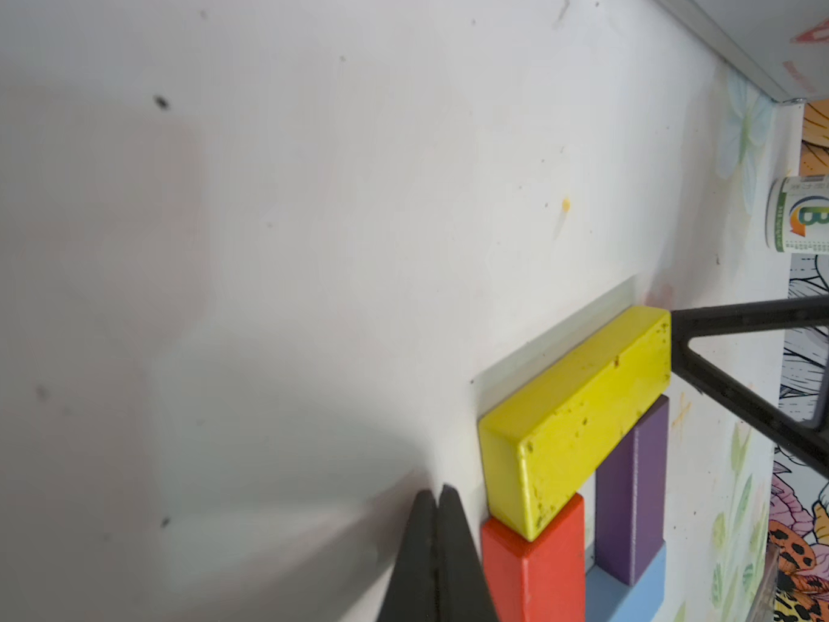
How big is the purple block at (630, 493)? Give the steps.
Real size ≈ 6.0 cm
Edge pixels: (626, 584), (633, 427)
Size in the image = √((633 − 626)² + (584 − 427)²) = 157 px
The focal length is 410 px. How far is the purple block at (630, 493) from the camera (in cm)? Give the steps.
Distance = focal length × real size ÷ size in the image = 410 × 6.0 ÷ 157 = 15.7 cm
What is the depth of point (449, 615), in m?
0.063
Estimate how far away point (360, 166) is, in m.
0.080
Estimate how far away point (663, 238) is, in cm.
17.6
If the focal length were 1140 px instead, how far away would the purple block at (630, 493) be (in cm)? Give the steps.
Distance = focal length × real size ÷ size in the image = 1140 × 6.0 ÷ 157 = 43.6 cm
